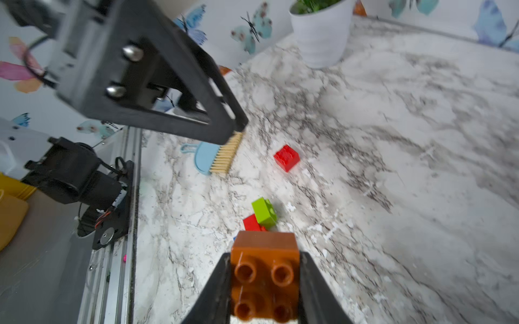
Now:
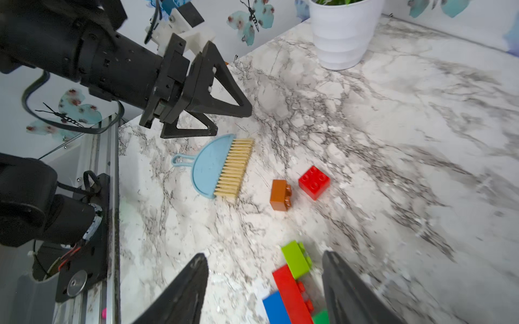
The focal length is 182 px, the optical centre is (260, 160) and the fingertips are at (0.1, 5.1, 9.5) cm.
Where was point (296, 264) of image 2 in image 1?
[261, 214]
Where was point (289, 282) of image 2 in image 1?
[254, 225]
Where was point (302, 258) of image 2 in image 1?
[266, 210]
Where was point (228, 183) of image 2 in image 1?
[221, 162]
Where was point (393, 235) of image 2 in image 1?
[345, 195]
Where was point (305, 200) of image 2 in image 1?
[279, 173]
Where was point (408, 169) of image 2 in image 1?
[365, 144]
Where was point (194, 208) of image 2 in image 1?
[194, 183]
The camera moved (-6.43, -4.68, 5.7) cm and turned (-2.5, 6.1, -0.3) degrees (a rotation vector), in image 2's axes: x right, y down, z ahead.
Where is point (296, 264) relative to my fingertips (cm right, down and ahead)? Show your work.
Match in image 1: (261, 214)
Lens distortion: small
Corrected for the turn = (261, 214) rotated by (2.5, -6.1, 0.3) degrees = (241, 206)
Parallax in y = 206 - 264 = -58 px
Pixels from centre = 206 - 160 = 46 px
Depth = (focal length · move down - pixels from centre · move ahead) / parallax = (182 · (-4.68) - 46 · 5.7) / (-58) = (-851.76 - 262.2) / (-58) = -1113.96 / (-58) = 19.2 cm
Right of the camera ≈ 3.8 cm
Down from the camera ≈ 10.3 cm
From the fingertips = (right, down, depth) - fingertips = (3.8, 10.3, 19.2) - (0.1, 5.1, 9.5) = (3.7, 5.2, 9.7) cm
Between the fingers? no
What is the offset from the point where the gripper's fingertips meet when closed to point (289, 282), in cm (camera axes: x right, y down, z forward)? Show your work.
Match in image 1: (254, 225)
Lens distortion: small
Corrected for the turn = (254, 225) rotated by (2.5, -6.1, 0.3) degrees = (234, 217)
Parallax in y = 217 - 282 = -65 px
Pixels from centre = 217 - 160 = 57 px
Depth = (focal length · move down - pixels from centre · move ahead) / parallax = (182 · (-4.68) - 57 · 5.7) / (-65) = (-851.76 - 324.9) / (-65) = -1176.66 / (-65) = 18.1 cm
Right of the camera ≈ 2.9 cm
Down from the camera ≈ 11.3 cm
From the fingertips = (right, down, depth) - fingertips = (2.9, 11.3, 18.1) - (0.1, 5.1, 9.5) = (2.8, 6.2, 8.6) cm
Between the fingers? no
